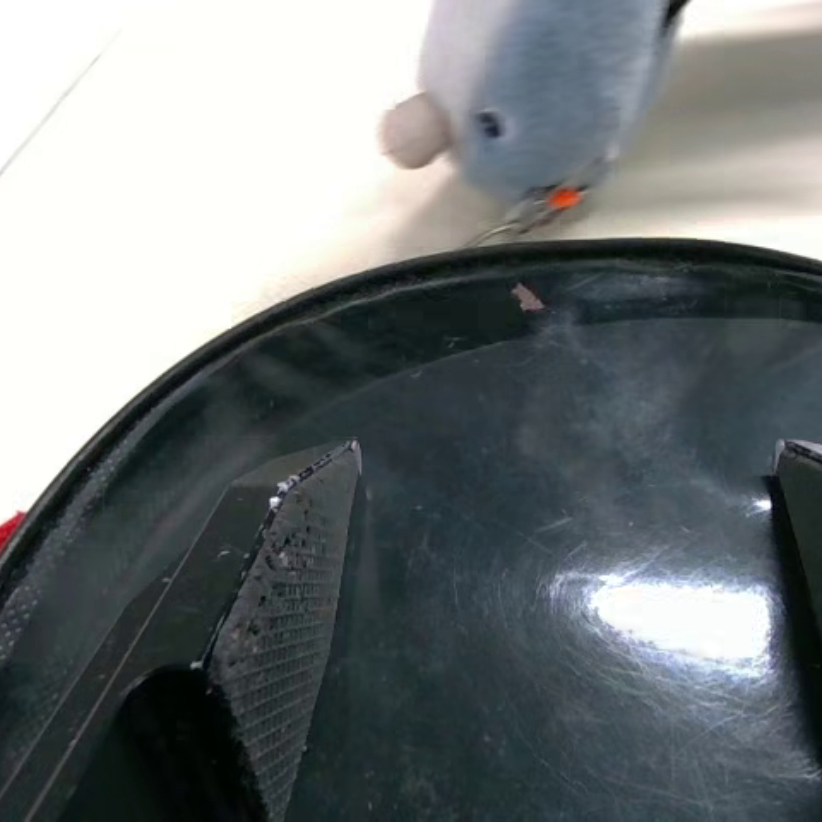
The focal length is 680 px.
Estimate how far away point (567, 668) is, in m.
0.091
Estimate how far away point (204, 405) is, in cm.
12.0
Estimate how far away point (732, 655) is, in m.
0.090
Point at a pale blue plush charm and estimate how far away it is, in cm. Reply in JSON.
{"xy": [536, 86], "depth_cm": 13.0}
